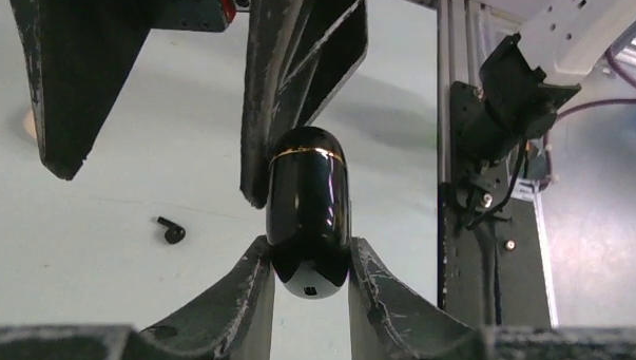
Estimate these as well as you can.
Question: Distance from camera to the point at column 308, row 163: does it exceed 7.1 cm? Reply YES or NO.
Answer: YES

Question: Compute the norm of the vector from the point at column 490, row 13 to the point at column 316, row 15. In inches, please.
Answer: about 27.0 in

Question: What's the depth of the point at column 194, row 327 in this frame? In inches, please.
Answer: about 3.0 in

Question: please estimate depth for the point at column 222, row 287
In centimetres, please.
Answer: about 10.1 cm

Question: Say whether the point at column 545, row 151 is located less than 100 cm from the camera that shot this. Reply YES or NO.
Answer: YES

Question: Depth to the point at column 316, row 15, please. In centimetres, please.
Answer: about 15.2 cm

